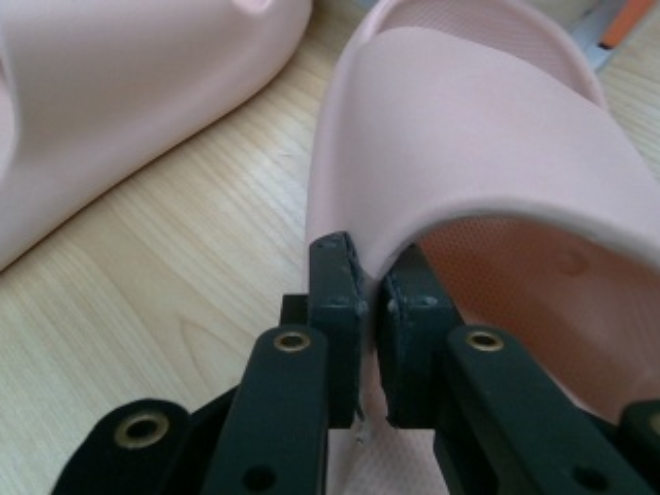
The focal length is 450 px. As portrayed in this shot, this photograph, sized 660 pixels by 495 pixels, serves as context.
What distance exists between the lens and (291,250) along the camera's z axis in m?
0.180

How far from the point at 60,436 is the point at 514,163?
6.86 inches

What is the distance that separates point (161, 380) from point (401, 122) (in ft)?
0.410

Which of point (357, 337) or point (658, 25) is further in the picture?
point (658, 25)

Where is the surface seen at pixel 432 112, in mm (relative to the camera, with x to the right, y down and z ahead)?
(25, -33, 109)

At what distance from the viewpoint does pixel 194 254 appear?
183 millimetres

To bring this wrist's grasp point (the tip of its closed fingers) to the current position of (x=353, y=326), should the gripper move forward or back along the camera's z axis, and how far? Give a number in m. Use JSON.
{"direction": "back", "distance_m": 0.035}

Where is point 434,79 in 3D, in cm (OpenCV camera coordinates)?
(3.0, -4.9, 13.0)

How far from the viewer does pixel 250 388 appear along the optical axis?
0.204ft

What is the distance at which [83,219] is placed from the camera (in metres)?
0.195

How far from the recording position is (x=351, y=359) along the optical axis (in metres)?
0.078

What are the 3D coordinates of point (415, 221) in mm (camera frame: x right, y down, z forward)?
(16, -5, 86)

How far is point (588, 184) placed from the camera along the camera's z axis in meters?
0.089

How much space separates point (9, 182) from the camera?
0.165 m

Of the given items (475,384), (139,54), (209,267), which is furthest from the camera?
(209,267)

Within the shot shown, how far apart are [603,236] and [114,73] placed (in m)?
0.155

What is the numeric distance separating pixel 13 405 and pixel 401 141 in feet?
0.564

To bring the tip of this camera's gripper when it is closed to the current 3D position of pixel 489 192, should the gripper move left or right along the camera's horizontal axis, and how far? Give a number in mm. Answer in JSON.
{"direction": "right", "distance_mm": 22}

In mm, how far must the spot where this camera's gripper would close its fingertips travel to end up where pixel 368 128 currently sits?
42

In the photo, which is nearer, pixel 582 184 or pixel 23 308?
pixel 582 184

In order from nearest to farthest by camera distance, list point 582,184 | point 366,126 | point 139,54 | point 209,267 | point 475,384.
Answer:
point 475,384 < point 582,184 < point 366,126 < point 139,54 < point 209,267

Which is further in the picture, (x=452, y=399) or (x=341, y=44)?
(x=341, y=44)

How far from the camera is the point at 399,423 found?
82 mm

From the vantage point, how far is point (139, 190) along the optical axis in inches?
7.80

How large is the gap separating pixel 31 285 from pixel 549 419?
200 mm

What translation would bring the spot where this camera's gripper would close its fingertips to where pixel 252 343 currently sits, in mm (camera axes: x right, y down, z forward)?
(-36, 27, 54)

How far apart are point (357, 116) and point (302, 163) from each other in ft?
0.217
